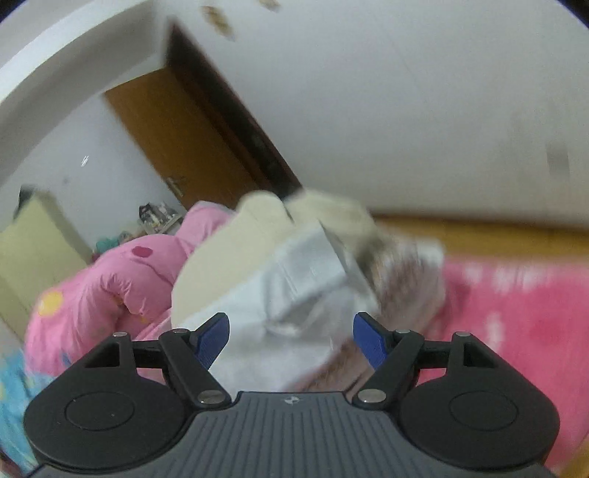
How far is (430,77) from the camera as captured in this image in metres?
0.657

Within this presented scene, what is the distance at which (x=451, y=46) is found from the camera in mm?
517

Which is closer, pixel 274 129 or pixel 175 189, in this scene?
pixel 274 129

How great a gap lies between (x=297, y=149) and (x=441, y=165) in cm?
89.6

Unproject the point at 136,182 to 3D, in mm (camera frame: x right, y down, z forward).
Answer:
(-1318, -592, 2010)

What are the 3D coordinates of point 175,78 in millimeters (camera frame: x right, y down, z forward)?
(-1030, -1535, 1921)

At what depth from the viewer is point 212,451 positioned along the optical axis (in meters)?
0.038

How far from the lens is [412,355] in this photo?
0.076m

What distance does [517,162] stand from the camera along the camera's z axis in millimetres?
622

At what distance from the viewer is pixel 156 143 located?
1866 millimetres

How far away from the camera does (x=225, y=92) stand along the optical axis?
1606mm

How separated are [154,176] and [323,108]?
160.3 centimetres

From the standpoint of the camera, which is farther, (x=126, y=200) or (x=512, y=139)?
(x=126, y=200)

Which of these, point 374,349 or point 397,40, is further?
point 397,40

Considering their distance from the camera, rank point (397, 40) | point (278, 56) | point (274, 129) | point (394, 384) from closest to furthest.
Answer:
point (394, 384) → point (397, 40) → point (278, 56) → point (274, 129)

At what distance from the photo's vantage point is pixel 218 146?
85.84 inches

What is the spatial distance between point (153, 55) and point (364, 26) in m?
2.204

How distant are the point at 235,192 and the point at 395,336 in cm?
231.0

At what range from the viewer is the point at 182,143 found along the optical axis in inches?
78.71

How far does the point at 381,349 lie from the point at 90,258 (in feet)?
7.970

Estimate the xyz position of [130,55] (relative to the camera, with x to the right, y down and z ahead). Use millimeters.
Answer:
(-1474, -1795, 1704)

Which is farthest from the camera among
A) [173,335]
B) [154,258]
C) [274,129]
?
[274,129]

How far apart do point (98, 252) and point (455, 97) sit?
2.517 meters
